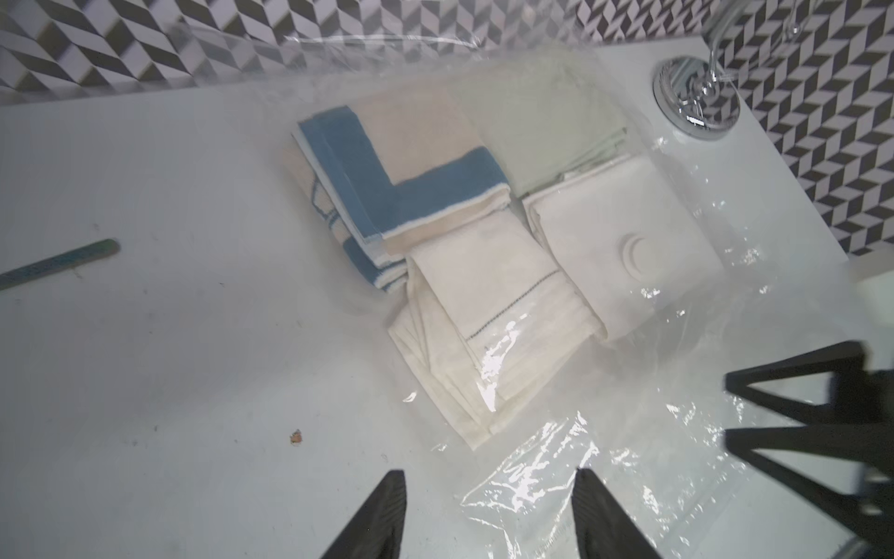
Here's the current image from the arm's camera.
Q: The gripper needs to line up with the white towel located at x=605, y=232; what side-to-side move does that take? Answer in mm. Answer in JSON. Positive means right.
A: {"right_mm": 177}
Q: Distance from the jaw tips to the white towel located at x=605, y=232 along the approach axis? Answer in mm. Answer in JSON.
A: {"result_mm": 312}
